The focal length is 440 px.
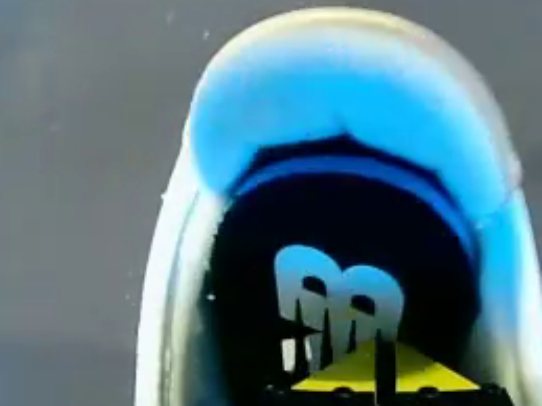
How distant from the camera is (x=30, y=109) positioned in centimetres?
19.7

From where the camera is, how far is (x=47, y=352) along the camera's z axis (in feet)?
0.587

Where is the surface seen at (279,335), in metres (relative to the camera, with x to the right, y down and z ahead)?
(0.001, 0.031, 0.102)

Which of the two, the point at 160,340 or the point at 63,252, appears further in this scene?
the point at 63,252

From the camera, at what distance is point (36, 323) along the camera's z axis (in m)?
0.181

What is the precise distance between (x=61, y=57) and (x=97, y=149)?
0.058 m

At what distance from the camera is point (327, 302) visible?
9.7 cm

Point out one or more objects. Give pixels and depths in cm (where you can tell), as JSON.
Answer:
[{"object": "dark insole", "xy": [333, 291], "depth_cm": 9.5}, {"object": "shoe", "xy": [348, 76]}]

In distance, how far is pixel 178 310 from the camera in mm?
90

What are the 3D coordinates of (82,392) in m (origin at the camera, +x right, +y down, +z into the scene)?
(-0.089, 0.083, 0.173)

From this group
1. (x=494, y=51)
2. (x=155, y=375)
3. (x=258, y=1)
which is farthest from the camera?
(x=258, y=1)

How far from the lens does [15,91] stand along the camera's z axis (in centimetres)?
20.1

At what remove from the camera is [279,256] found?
94mm

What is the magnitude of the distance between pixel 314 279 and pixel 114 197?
11.8 centimetres

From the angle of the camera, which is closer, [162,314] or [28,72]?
[162,314]

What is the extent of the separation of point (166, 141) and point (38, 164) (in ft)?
0.231

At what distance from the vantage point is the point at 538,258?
0.489 feet

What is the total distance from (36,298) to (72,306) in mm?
22
